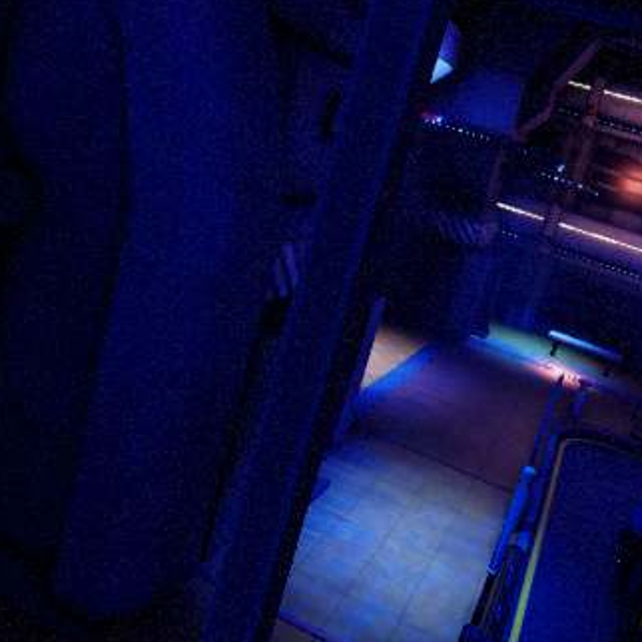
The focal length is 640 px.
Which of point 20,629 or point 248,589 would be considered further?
point 20,629

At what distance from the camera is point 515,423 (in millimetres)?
14276

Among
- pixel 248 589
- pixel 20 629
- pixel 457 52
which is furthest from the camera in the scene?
pixel 457 52

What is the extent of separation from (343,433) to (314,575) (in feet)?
11.1

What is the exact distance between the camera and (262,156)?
6246mm

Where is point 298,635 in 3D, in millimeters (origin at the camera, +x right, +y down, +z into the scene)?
(-160, 3355, 7312)

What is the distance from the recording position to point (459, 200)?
19528 millimetres

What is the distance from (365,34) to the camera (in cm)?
184

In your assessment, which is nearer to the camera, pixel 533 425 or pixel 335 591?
pixel 335 591

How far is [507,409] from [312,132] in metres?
9.30

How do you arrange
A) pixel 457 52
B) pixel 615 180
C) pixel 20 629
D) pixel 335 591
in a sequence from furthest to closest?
pixel 615 180, pixel 457 52, pixel 335 591, pixel 20 629

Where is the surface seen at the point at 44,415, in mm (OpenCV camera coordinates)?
(-2726, 930, 7298)

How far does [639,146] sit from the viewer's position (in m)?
20.4

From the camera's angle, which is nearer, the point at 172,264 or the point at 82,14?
the point at 172,264

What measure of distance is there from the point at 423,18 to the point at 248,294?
4.98 meters

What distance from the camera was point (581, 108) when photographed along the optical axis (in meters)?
20.3

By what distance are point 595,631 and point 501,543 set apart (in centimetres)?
260

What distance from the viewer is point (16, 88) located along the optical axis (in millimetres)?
6767

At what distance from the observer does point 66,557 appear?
6999 mm

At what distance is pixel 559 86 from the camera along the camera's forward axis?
18.6m

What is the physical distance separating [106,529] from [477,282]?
14.2 meters

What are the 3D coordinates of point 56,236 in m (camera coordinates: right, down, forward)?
(-2.51, -0.87, 6.85)

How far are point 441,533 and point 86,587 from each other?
4874 millimetres
